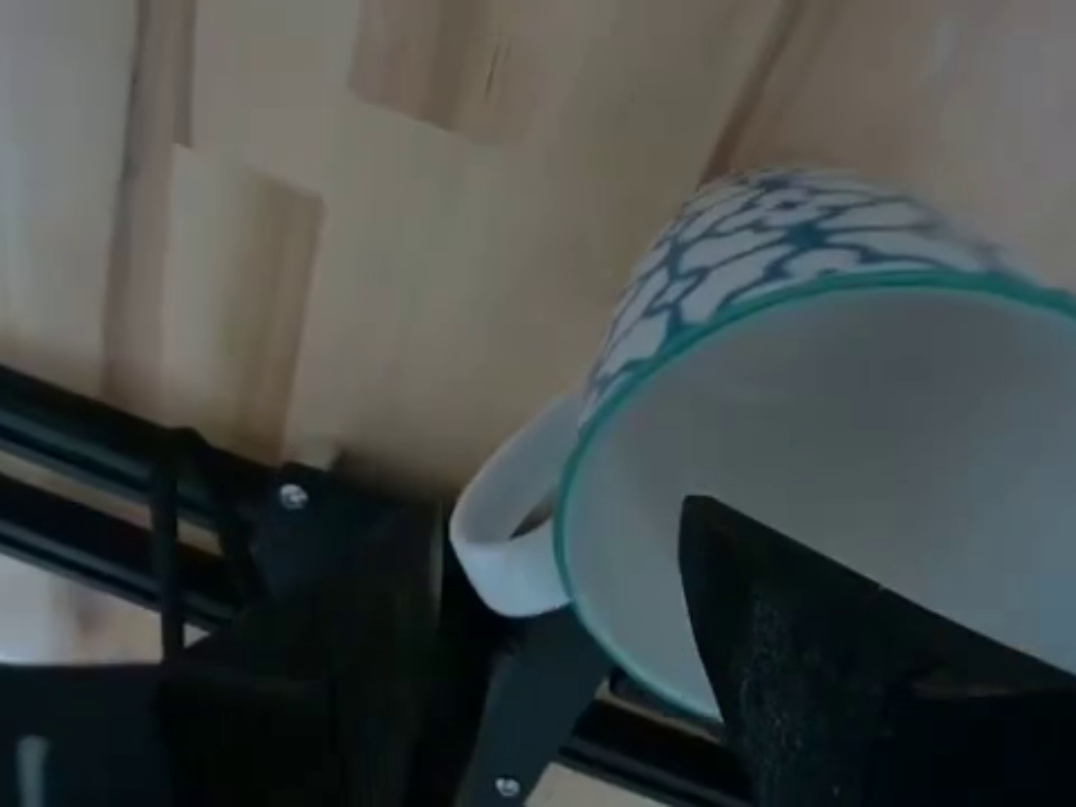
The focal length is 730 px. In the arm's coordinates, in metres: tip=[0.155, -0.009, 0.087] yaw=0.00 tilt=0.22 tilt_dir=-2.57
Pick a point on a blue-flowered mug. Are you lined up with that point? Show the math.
Blue-flowered mug: at (1027, 436)
Spot straight below the gripper: (614, 323)
Error right in the picture ≈ 0.071 m
Error up in the picture ≈ 0.009 m (as if seen from straight overhead; perspective puts the point's pixel below the landing spot)
Picture right, in the arm's axes = (cos(yaw), sin(yaw)) = (cos(0.00), sin(0.00)) = (1.000, 0.000)
Picture up, in the arm's axes = (-sin(yaw), cos(yaw)) = (0.000, 1.000)
Move = error right × picture right + error up × picture up = 0.071 × (1.000, 0.000) + 0.009 × (0.000, 1.000) = (0.071, 0.009) m
New position = tip + move = (0.155, -0.009) + (0.071, 0.009) = (0.226, 0.000) m
Length of the move = √(0.071² + 0.009²) = 0.072 m
Lined up (within 0.02 m)? 0.072 ≥ 0.02, so no
